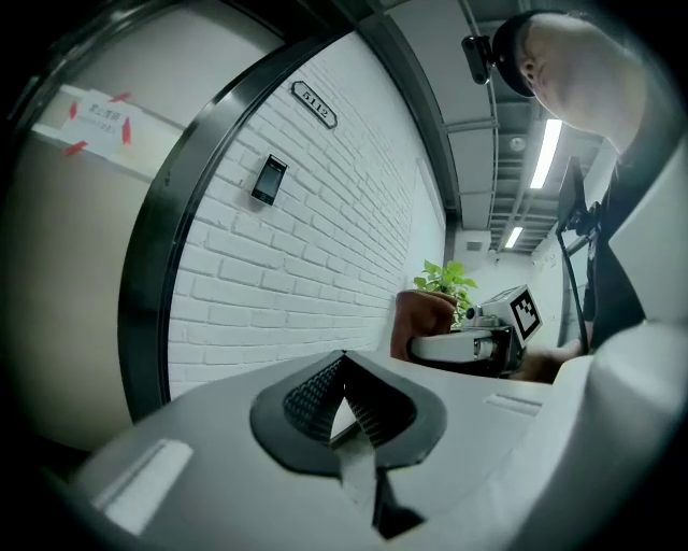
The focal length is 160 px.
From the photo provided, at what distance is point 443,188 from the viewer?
2.81 meters

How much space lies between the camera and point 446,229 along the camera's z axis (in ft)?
11.59

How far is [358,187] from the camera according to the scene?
2.600 feet

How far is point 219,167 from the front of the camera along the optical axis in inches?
12.88

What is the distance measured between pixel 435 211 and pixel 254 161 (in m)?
2.80

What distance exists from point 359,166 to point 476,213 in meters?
3.36

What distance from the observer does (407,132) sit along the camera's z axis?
53.13 inches

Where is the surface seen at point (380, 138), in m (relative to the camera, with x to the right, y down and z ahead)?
(0.244, -0.946, 0.923)

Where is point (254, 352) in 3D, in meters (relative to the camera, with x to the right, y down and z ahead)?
(-0.298, 0.259, 0.464)

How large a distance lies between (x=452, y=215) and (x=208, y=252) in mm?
4604

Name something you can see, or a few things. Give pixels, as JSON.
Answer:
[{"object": "room number plate", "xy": [315, 104]}]

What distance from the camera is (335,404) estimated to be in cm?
9.2

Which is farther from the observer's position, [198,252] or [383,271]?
[383,271]

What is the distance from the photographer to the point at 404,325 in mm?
174

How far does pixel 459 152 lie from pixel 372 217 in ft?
6.56

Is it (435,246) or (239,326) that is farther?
(435,246)

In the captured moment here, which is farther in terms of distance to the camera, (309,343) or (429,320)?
(309,343)

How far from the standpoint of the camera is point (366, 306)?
3.165 feet
